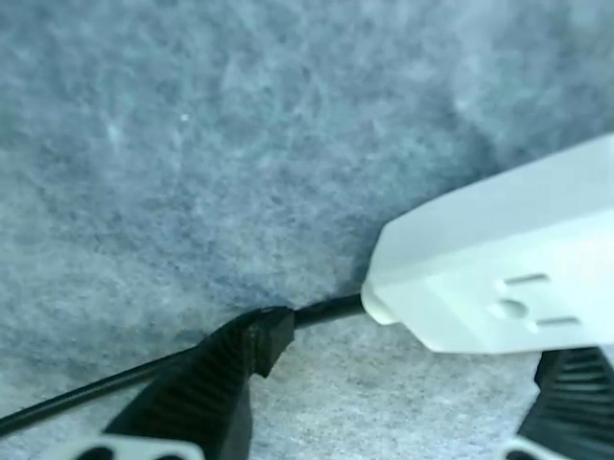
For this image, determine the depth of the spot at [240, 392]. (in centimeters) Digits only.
8.9

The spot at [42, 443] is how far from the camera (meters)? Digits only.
0.161

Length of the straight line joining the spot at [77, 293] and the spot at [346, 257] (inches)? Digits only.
2.7

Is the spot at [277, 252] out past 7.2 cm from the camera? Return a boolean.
true

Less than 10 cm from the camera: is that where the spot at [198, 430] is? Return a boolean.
true

